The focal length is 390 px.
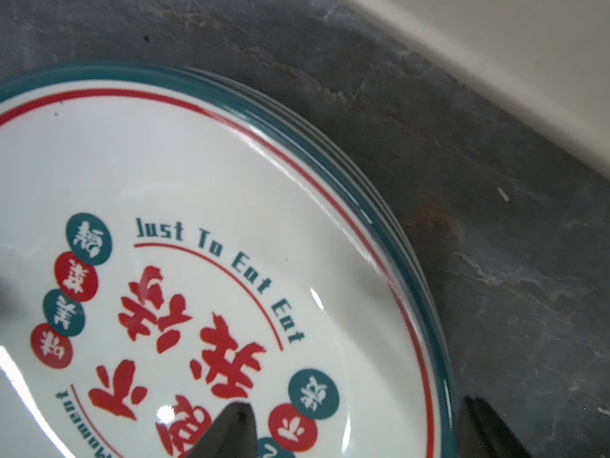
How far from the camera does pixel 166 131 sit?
0.118m

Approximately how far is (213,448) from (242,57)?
0.377 feet

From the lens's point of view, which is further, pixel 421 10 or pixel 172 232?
pixel 172 232

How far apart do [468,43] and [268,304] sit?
10.3cm

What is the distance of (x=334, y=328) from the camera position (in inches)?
5.05

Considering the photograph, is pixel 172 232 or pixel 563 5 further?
pixel 172 232

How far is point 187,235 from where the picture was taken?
13.6 cm

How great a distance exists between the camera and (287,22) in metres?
0.132

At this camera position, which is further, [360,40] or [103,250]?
[103,250]

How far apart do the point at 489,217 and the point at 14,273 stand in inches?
6.92

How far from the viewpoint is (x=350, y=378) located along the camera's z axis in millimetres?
131

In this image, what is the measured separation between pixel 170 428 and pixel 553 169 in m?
0.167

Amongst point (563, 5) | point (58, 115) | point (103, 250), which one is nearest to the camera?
point (563, 5)

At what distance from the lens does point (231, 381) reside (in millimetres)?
148

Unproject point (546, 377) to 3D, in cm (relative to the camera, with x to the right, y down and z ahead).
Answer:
(9.1, 5.2, 13.8)

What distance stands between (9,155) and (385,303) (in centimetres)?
12.9

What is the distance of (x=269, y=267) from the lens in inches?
5.11

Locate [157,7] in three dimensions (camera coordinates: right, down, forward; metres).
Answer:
(-0.053, -0.077, 0.145)

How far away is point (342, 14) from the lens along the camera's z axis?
0.413 ft

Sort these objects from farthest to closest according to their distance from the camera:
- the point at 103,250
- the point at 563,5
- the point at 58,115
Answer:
the point at 103,250 > the point at 58,115 > the point at 563,5

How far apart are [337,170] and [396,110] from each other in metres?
0.040

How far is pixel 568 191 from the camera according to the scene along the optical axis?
119mm

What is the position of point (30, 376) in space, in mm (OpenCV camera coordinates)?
(-108, 54, 176)
